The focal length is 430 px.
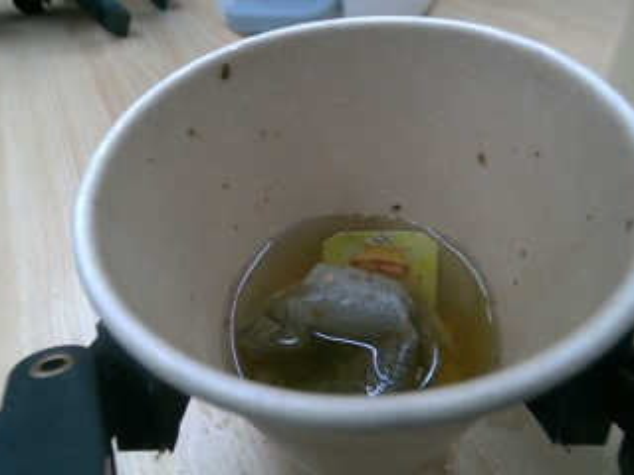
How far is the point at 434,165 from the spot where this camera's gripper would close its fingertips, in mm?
36

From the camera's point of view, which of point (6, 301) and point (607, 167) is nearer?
point (607, 167)

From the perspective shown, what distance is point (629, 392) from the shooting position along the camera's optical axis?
0.067 meters

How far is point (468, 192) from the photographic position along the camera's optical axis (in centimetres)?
10.5

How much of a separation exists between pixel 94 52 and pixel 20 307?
230mm

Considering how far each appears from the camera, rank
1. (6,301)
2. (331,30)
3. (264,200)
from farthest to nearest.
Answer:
(6,301), (264,200), (331,30)

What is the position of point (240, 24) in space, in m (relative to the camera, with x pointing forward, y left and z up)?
(0.263, 0.047, 0.131)

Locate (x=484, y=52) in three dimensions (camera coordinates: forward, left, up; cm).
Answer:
(8.5, -3.3, 3.6)

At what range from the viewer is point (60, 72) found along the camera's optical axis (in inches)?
11.80

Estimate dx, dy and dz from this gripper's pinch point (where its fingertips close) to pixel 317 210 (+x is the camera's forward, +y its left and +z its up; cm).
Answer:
(2.0, 0.6, 1.7)

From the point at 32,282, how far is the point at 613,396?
0.640 feet

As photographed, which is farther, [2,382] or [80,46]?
[80,46]

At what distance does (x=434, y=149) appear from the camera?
0.345ft

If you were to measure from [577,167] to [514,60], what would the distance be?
0.023 meters

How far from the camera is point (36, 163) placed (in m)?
0.229

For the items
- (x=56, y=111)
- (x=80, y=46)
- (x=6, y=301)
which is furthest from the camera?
(x=80, y=46)

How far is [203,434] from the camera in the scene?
0.420ft

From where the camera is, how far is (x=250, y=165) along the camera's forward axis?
0.106 meters

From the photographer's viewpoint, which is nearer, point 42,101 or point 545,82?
point 545,82

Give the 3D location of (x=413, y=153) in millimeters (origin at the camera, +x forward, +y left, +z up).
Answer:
(110, -24, 21)

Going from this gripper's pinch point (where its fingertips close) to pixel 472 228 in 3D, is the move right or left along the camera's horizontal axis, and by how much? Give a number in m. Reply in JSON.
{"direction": "right", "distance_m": 0.033}

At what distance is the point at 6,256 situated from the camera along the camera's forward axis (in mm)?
185

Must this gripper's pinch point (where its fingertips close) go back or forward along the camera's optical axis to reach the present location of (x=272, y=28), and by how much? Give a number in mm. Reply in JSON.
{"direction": "forward", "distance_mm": 144}

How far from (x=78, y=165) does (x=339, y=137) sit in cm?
17.3

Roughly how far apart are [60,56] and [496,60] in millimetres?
341

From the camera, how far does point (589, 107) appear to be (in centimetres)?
7.2

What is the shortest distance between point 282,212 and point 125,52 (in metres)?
0.260
